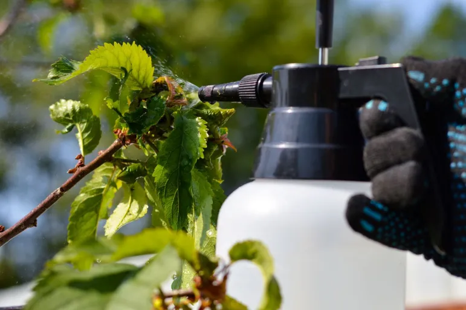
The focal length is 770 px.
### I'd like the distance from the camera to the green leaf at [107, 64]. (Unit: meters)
0.524 meters

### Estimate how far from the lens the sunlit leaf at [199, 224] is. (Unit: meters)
0.532 meters

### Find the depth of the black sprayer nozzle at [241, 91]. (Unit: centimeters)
50.2 centimeters

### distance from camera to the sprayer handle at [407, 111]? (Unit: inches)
16.6 inches

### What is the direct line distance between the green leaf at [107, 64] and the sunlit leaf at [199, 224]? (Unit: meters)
0.127 meters

